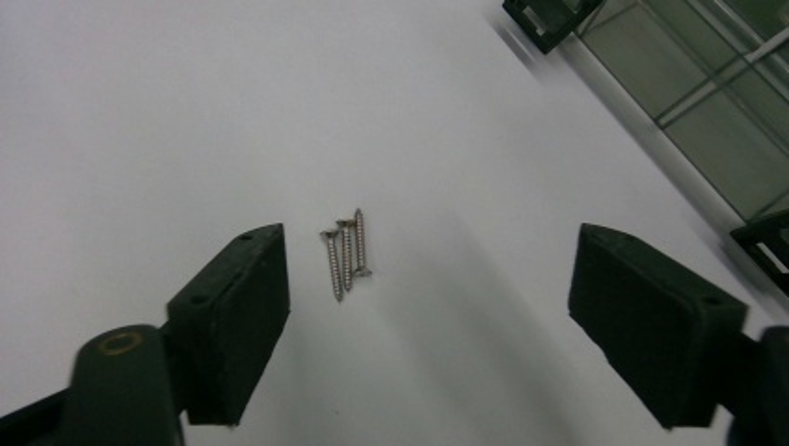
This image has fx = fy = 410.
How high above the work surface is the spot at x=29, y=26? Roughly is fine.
0.00 m
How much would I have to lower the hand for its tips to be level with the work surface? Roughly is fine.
0.03 m
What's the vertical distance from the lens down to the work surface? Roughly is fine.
0.14 m
